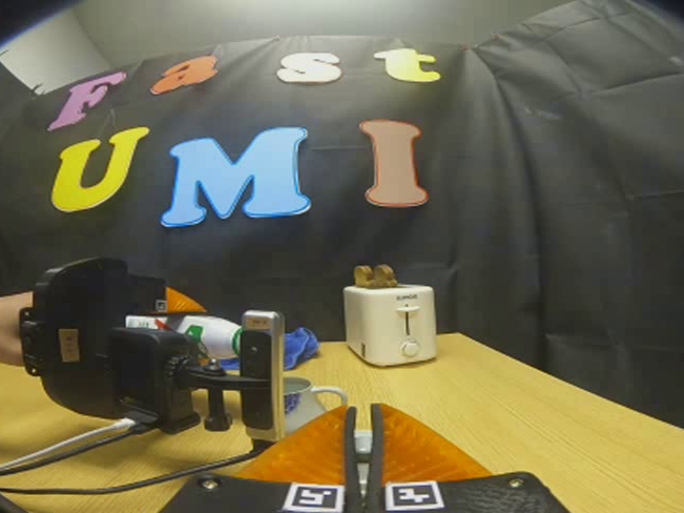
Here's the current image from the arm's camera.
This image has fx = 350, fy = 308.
Estimate the distance between the camera and the spot at (432, 154). A rough figure will do. -> Roughly 78 cm
how far away is the spot at (299, 64) from the camera in this shot
A rough figure will do. -> Roughly 88 cm
Is the spot at (213, 143) at a shallower depth than the spot at (591, 117)? -> No
Quick one: depth of the spot at (92, 98)? A rough figure will do. -> Roughly 80 cm
How far away from the viewer does the spot at (118, 460) sit? A rough figure will do. -> Roughly 19 cm
